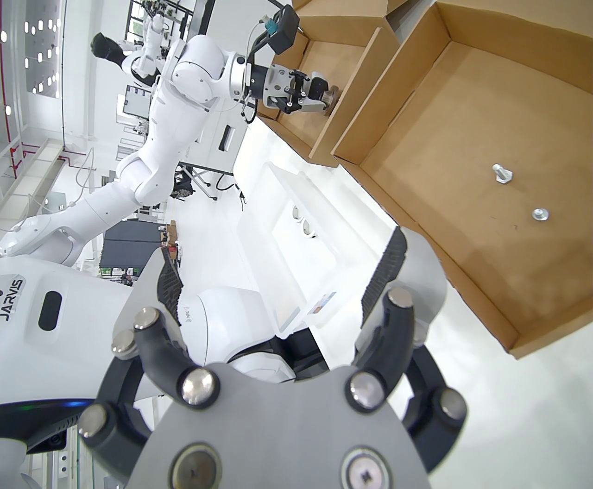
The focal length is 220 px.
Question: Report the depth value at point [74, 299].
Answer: Its depth is about 36.1 centimeters.

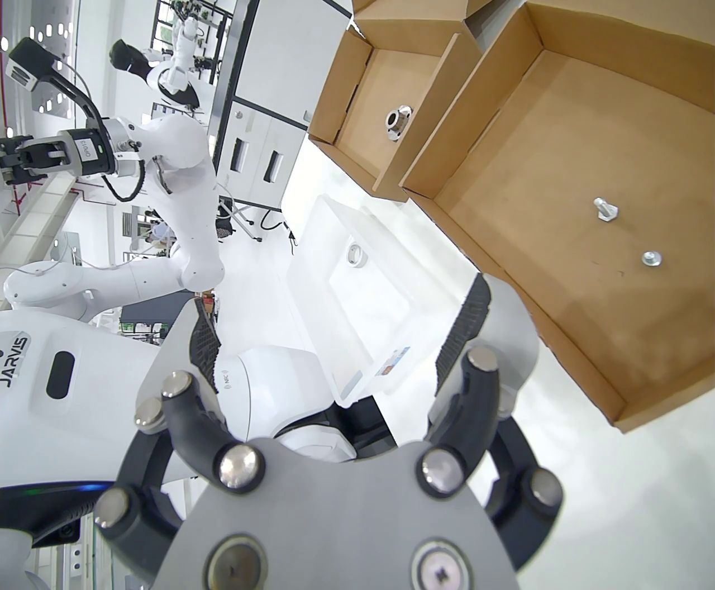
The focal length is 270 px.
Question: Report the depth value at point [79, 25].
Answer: Its depth is about 361.0 centimeters.

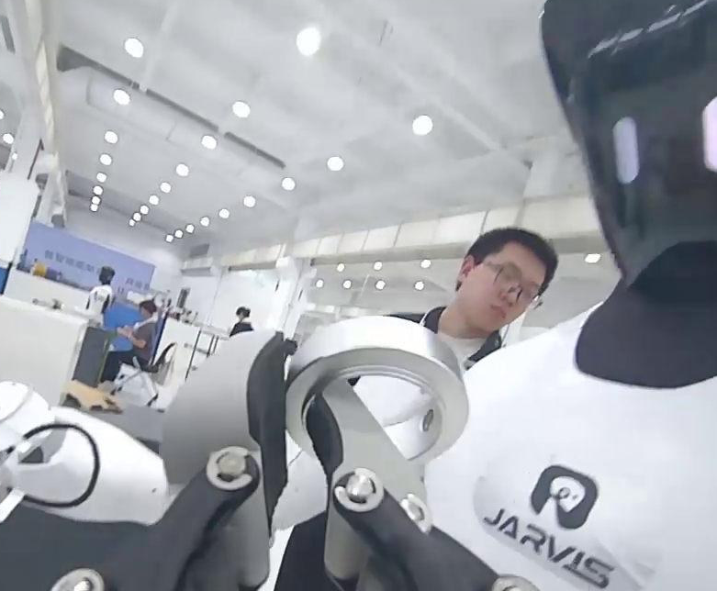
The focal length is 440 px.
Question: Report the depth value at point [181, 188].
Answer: Its depth is about 792.3 centimeters.

